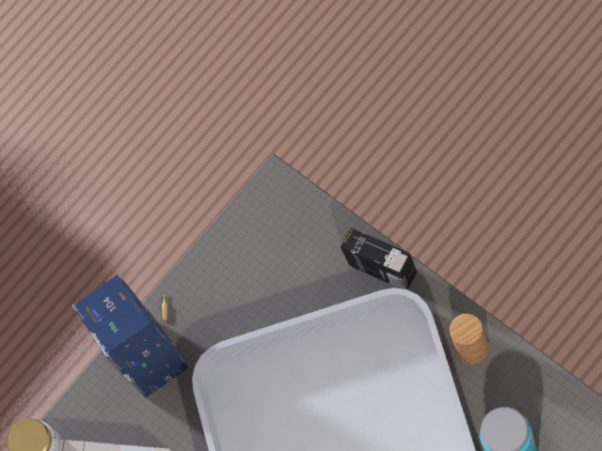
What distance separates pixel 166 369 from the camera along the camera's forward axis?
238.7 cm

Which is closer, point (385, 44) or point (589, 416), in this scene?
point (589, 416)

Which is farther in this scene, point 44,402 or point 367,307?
point 44,402

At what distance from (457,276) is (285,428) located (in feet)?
3.422

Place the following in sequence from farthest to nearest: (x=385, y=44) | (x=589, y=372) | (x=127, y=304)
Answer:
(x=385, y=44), (x=589, y=372), (x=127, y=304)

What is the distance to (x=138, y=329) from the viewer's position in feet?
7.370

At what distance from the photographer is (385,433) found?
7.692 ft

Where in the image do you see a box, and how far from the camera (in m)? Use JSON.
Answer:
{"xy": [378, 258], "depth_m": 2.353}

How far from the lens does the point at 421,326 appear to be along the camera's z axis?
238.5cm

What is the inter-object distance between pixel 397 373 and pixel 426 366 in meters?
0.038

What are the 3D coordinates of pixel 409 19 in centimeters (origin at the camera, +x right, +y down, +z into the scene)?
(20.6, -39.2, 355.5)

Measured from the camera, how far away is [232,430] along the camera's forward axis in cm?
238.2

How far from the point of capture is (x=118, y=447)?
7.624 feet

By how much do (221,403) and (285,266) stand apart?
0.200m

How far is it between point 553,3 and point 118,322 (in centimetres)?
153.2

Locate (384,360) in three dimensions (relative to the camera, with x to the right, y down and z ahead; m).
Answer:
(0.106, 0.171, 2.379)

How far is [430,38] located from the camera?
11.591ft

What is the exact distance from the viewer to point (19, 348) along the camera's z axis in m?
3.460
